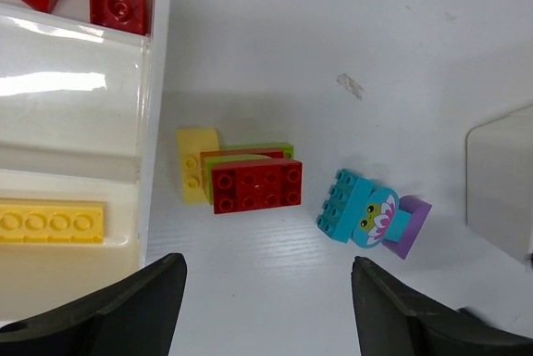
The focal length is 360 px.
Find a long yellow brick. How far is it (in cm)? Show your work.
Position in the image: (10, 220)
Edges: (43, 200), (43, 242)
Size in pixels = 242 − 200 = 42 px
True size ≈ 3.3 cm
Distance from the camera = focal length × true size ÷ size in pixels = 360 × 3.3 ÷ 42 = 28.3 cm
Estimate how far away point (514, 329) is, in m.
0.551
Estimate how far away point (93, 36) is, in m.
0.247
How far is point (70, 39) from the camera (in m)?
0.244
